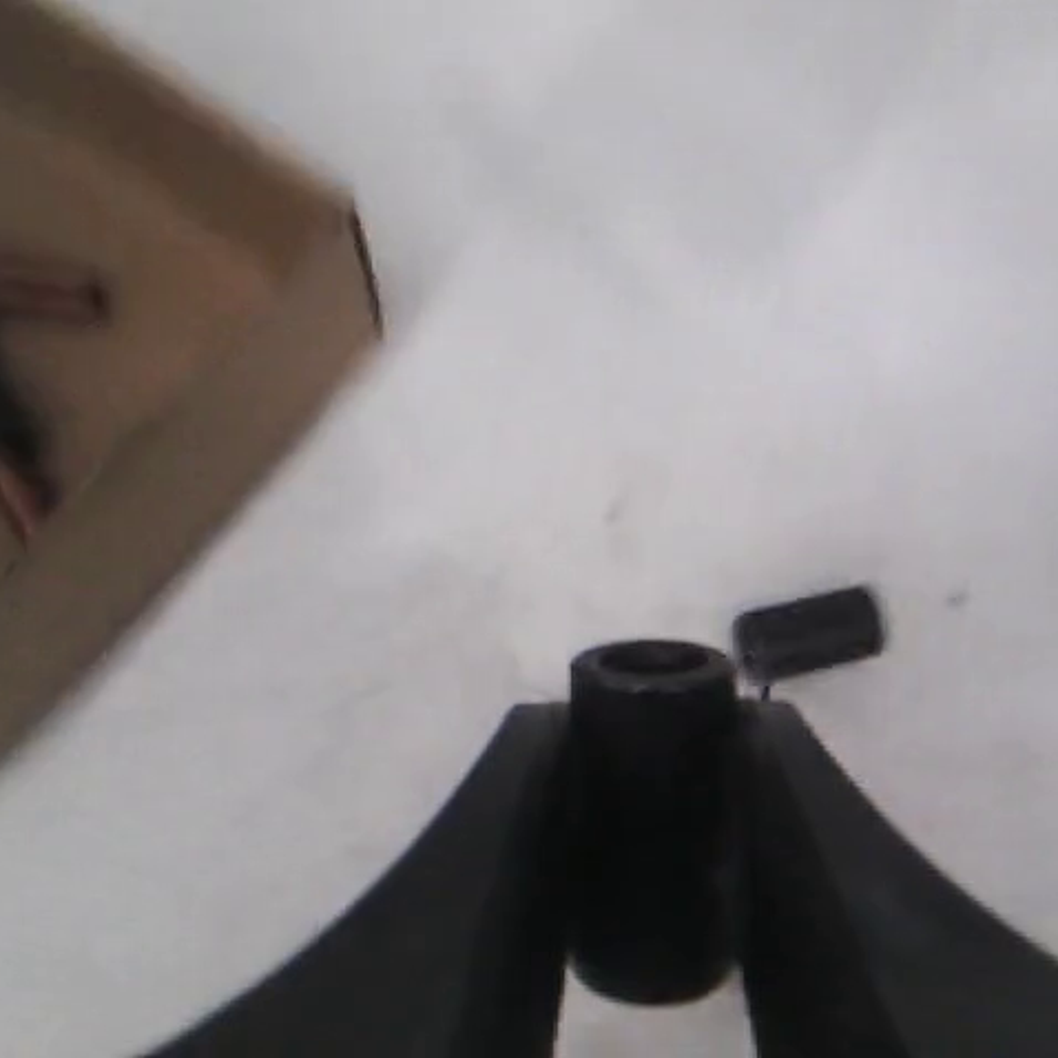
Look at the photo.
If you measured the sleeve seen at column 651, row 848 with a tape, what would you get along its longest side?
3.5 cm
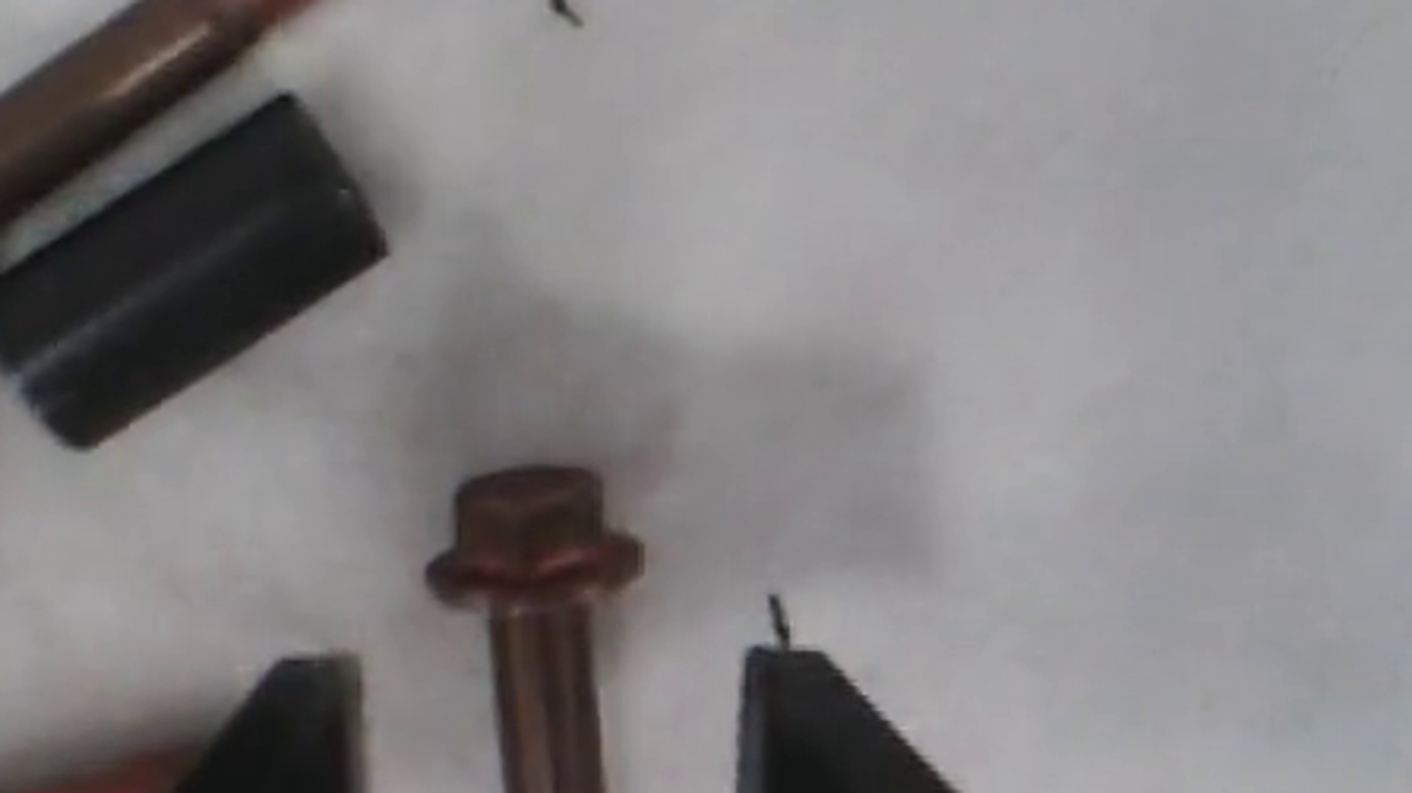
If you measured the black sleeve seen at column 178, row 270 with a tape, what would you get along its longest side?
3.3 cm
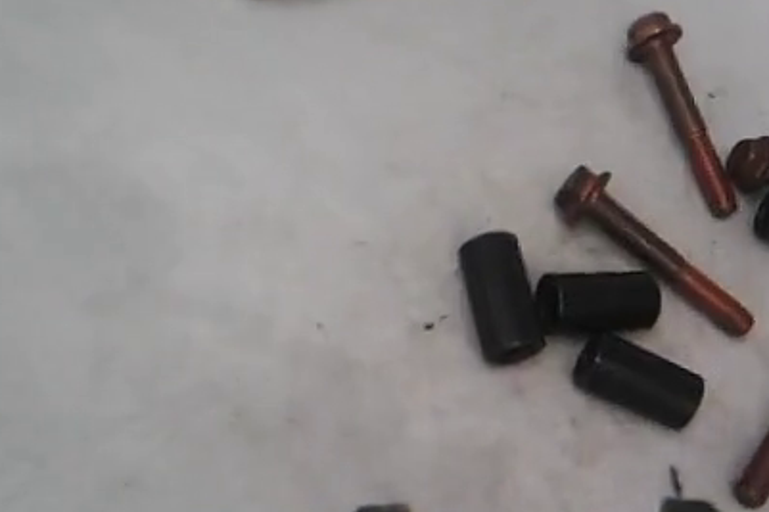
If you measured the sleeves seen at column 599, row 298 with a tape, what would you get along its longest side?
3.2 cm
